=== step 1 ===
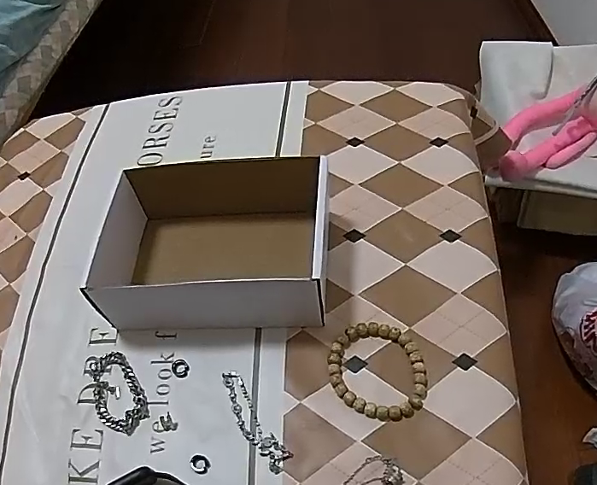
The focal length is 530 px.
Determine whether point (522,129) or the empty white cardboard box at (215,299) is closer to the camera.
the empty white cardboard box at (215,299)
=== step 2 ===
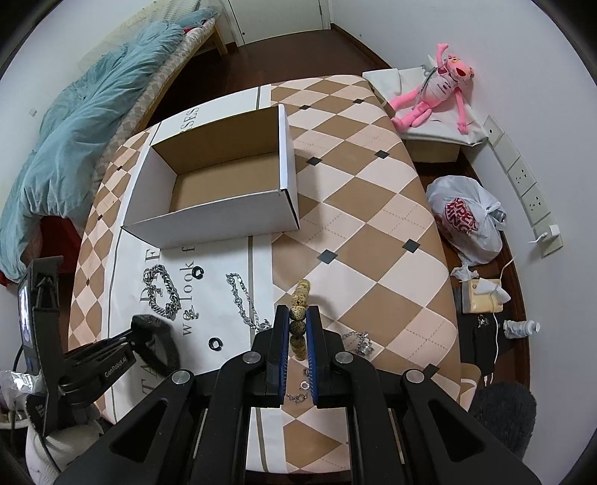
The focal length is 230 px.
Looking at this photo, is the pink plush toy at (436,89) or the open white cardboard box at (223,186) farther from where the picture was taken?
the pink plush toy
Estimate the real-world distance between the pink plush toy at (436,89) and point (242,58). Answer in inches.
around 63.6 inches
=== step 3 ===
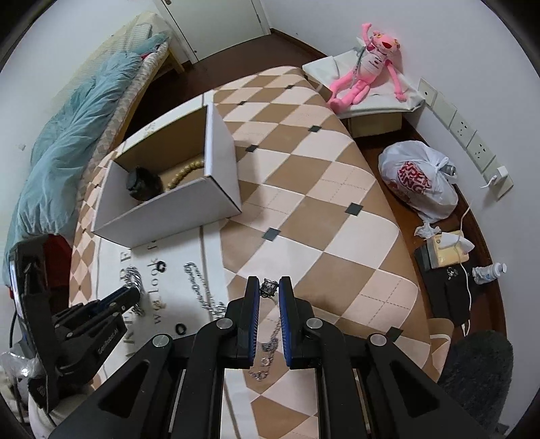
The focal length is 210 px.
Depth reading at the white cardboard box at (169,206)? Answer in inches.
around 7.0 inches
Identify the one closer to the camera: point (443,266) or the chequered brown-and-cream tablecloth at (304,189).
the chequered brown-and-cream tablecloth at (304,189)
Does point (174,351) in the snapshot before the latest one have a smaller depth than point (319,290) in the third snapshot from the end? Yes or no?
yes
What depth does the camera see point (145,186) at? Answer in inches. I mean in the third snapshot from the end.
around 17.9 inches
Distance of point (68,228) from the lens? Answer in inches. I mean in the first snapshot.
around 19.8 inches
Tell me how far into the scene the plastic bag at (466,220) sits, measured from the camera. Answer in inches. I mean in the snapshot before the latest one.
around 18.1 inches
